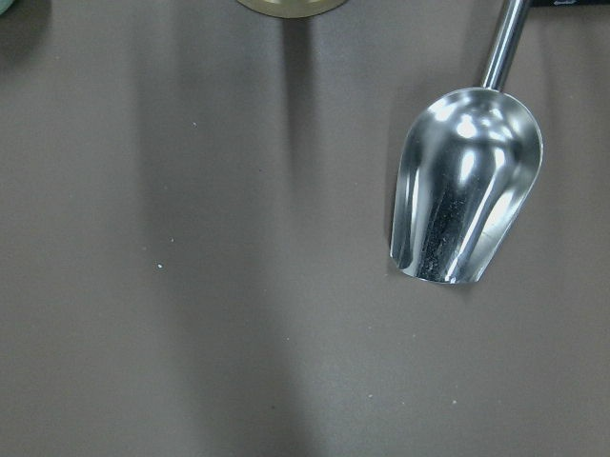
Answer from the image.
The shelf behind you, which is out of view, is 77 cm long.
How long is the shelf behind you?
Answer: The shelf behind me is 77 cm long.
From the spot at pixel (x=526, y=382), how far is the metal scoop near (x=466, y=189), in centimeters?
Answer: Roughly 16.4 cm
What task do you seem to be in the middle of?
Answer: Possibly picking up or using a scoop
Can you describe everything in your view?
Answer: A shiny metal scoop lies on a plain grey-brown surface, with its handle pointing up toward the top right. Part of a round, yellowish object shows at the top edge, and a bit of something pale green is in the top left corner. A dark object is partly visible in the top right corner.
what is distance of the spot at pixel (x=178, y=94) to the camera
In centimeters, please.
Answer: Roughly 35.0 cm
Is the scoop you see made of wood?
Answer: No, the scoop is made of shiny metal.
